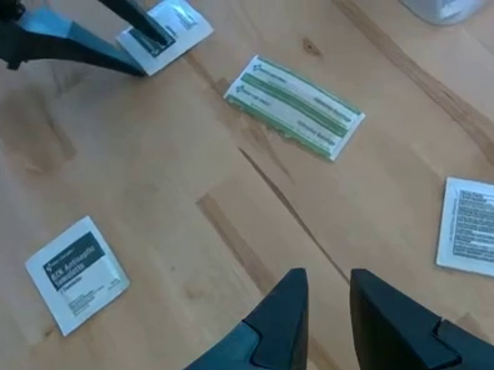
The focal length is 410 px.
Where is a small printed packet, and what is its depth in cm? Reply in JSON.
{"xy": [76, 271], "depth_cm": 25.0}
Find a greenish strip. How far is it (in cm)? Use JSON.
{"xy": [334, 128], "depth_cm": 26.6}
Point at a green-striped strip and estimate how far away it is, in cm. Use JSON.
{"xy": [252, 110], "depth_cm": 27.3}
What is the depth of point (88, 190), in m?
0.266
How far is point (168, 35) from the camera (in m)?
0.291
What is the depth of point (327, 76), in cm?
27.7
